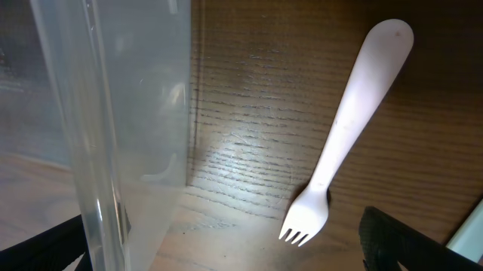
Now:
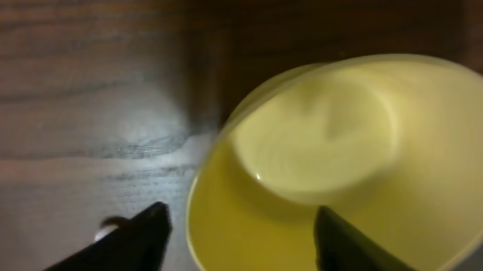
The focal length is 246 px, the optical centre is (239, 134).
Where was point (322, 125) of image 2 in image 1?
out of view
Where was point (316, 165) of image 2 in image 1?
out of view
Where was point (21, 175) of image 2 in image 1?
out of view
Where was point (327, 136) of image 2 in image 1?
out of view
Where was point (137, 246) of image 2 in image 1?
on the gripper
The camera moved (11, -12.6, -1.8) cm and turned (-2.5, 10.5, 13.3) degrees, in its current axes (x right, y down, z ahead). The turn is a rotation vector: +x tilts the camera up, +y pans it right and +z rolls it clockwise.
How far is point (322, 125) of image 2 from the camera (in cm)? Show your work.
Same point in image 1: out of view, so can't triangulate
Depth by eye ≈ 12.4 cm
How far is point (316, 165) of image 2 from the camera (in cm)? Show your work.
Same point in image 1: out of view, so can't triangulate
Depth by eye ≈ 13.5 cm
